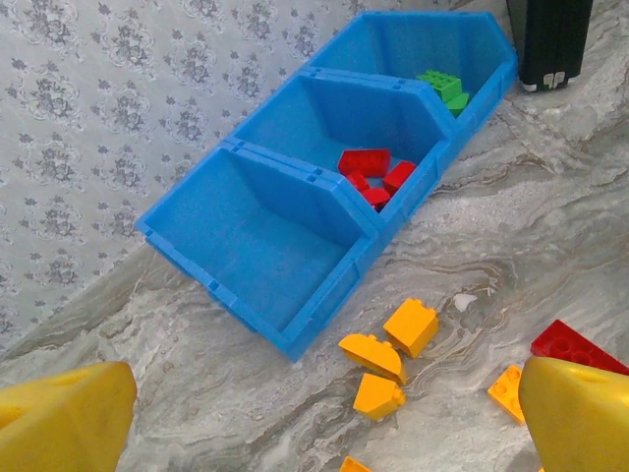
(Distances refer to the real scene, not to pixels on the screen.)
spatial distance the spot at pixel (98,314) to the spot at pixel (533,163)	61.0 cm.
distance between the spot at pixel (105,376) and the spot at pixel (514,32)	63.8 cm.
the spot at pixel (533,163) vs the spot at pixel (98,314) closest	The spot at pixel (533,163).
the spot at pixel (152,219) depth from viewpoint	45.8 cm.
